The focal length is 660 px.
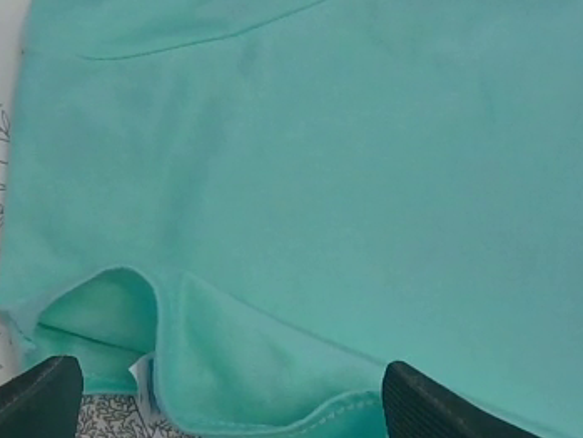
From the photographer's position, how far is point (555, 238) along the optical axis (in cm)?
30.1

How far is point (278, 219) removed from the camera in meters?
0.276

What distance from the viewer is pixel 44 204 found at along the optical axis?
0.846 feet

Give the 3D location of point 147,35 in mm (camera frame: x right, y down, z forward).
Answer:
(-62, -78, 286)

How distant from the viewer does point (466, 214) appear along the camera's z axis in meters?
0.295

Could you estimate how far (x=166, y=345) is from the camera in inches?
9.72

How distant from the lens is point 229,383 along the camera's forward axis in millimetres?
252

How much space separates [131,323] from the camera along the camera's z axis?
0.243m

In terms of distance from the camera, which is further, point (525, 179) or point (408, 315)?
point (525, 179)

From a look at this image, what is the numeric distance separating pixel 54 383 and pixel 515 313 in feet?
0.713

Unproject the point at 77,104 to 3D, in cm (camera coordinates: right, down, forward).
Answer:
(-8.9, -4.7, 27.2)

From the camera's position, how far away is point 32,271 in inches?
9.84

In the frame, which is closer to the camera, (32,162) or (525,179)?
(32,162)

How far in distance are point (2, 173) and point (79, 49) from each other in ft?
0.204

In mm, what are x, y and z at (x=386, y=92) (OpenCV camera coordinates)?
(41, -55, 302)

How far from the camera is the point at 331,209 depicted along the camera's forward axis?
0.283 meters

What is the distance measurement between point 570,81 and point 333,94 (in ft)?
0.375

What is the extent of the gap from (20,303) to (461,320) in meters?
0.181

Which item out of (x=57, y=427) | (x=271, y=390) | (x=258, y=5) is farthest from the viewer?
(x=258, y=5)

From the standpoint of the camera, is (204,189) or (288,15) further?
(288,15)

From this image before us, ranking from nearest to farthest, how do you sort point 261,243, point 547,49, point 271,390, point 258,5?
point 271,390 < point 261,243 < point 258,5 < point 547,49

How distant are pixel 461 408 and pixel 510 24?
0.839 feet

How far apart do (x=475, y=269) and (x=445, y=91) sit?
8.2 cm
